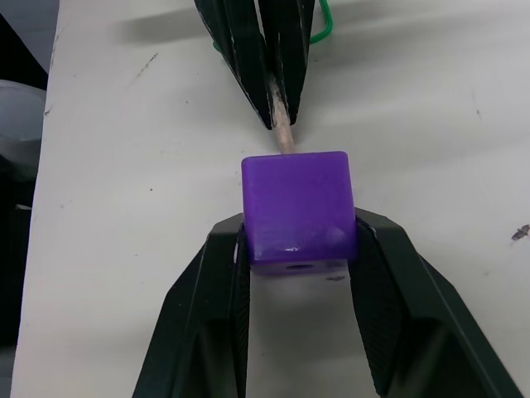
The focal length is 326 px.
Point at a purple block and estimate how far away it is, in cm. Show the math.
Pixel: (298, 207)
Edge pixels: (244, 216), (354, 210)
Apparent size = sqrt((354 - 244)**2 + (216 - 210)**2) = 110 px
Physical size ~ 2.8 cm
Distance = focal length * physical size / apparent size = 326 * 2.8 / 110 = 8.3 cm
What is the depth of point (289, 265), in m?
0.08
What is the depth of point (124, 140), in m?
0.12
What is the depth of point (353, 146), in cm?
11.7
